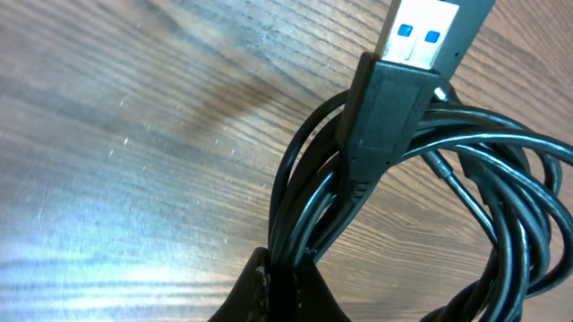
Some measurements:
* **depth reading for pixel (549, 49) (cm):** 27.4
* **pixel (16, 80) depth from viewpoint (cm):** 14.7
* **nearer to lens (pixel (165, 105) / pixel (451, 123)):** pixel (451, 123)
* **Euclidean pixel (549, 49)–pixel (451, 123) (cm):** 29.4
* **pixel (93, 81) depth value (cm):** 15.8
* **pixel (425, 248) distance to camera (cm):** 30.3
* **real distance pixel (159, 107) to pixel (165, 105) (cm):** 0.4
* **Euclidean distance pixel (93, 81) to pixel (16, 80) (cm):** 3.4
